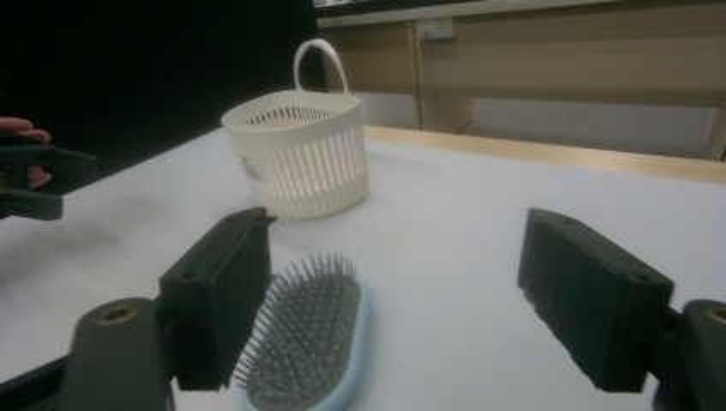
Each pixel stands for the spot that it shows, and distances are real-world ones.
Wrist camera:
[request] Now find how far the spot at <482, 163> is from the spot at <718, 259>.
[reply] approximately 22.6 centimetres
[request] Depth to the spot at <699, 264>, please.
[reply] approximately 25.6 centimetres
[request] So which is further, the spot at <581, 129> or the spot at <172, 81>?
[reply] the spot at <581, 129>
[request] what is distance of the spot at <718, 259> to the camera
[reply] approximately 25.8 centimetres
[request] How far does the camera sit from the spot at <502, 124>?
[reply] approximately 208.6 centimetres
